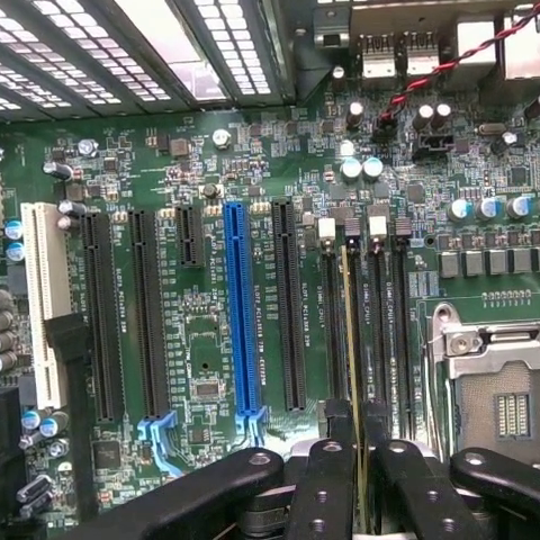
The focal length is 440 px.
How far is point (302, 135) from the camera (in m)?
0.20
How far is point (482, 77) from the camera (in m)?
0.18
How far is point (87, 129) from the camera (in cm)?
19.4
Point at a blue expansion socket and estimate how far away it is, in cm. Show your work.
Location: (236, 219)
Opposite edges: (235, 203), (249, 417)
Apparent size = √((249 - 235)² + (417 - 203)²) = 214 px
Physical size ≈ 9.1 cm
Distance = focal length × physical size / apparent size = 440 × 9.1 / 214 = 18.7 cm
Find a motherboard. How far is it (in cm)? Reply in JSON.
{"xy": [266, 263], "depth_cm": 19.6}
